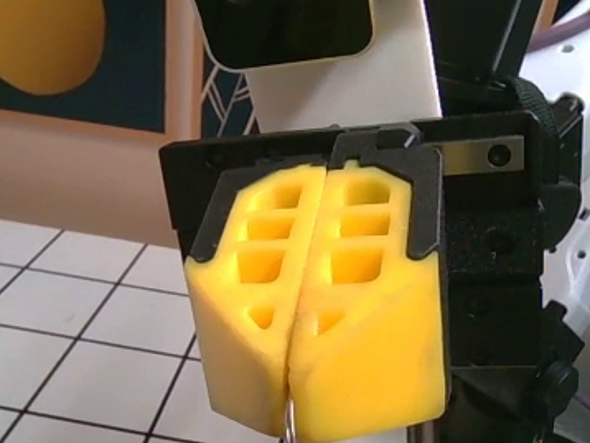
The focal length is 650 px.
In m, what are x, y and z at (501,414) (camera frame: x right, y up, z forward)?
(0.138, -0.128, 0.422)

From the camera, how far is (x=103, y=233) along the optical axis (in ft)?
2.701

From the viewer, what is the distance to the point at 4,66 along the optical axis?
0.768 m

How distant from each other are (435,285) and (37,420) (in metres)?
0.449

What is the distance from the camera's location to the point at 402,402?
0.381 ft

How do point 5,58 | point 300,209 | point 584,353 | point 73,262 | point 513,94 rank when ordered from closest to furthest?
point 300,209
point 513,94
point 584,353
point 73,262
point 5,58

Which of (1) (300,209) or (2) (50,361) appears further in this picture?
(2) (50,361)

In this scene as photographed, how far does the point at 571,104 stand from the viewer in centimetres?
30.4

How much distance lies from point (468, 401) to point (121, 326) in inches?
12.91

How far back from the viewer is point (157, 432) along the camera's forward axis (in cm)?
48.5

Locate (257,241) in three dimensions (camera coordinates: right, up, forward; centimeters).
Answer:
(-0.7, -0.4, 13.3)

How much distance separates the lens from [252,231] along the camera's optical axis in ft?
0.456

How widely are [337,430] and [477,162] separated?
0.092 meters

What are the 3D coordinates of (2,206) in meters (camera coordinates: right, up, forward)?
(-0.369, 0.018, 0.831)

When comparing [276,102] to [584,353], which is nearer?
[276,102]

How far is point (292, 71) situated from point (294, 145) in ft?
0.072

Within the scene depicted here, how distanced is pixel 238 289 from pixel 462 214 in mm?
80

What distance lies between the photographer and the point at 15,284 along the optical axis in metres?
0.650

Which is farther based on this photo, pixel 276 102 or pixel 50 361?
pixel 50 361

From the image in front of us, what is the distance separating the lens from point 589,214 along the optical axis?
0.405 meters

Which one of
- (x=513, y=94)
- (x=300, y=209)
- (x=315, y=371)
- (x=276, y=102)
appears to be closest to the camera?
(x=315, y=371)

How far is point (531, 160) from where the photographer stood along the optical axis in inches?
6.74

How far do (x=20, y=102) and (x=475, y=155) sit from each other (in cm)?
72.2
